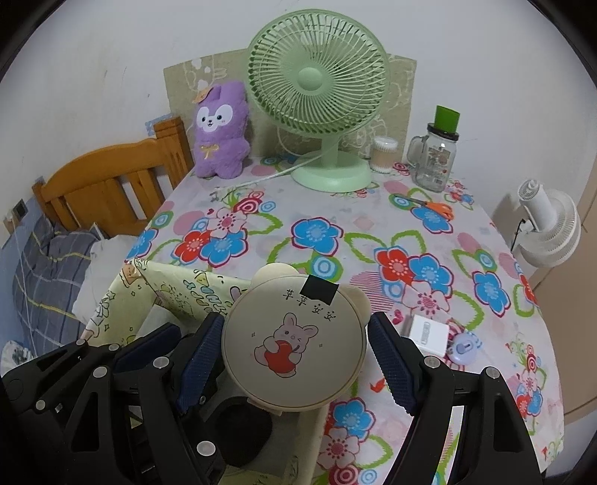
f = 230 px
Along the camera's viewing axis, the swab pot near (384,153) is 17.3 in out.
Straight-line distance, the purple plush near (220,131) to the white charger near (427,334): 19.1 in.
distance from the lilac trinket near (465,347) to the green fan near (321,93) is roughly 14.3 in
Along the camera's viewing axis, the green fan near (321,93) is 10.0 in out.
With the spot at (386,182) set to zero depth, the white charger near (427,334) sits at -9.5 in.
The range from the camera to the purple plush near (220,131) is 15.8 in.
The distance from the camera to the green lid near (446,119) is 12.3 in.
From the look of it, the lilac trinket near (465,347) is 7.6 in from the camera.
